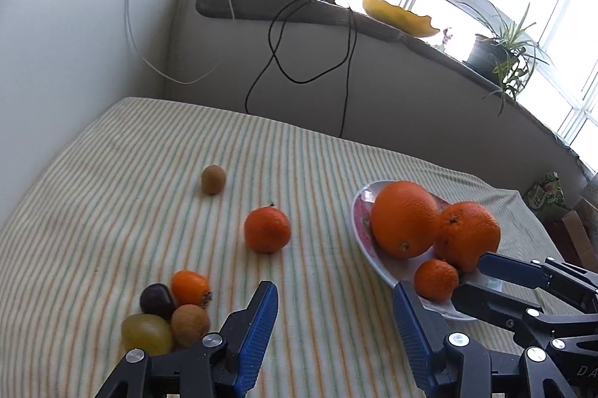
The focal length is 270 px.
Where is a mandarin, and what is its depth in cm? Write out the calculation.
Location: (267, 230)
Opposite edges: (244, 236), (289, 223)
Apparent span = sqrt((289 - 244)**2 + (236 - 223)**2) = 47 px
True span ~ 3.6 cm
Distance from the camera = focal length * true span / apparent span = 270 * 3.6 / 47 = 20.7 cm
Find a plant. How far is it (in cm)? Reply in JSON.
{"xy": [510, 48], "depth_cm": 49.6}
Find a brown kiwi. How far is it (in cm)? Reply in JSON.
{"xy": [213, 179], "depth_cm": 22.8}
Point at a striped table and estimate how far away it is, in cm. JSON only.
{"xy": [117, 197], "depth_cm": 18.4}
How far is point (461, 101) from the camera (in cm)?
57.3
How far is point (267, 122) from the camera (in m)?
0.35
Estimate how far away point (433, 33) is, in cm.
49.4
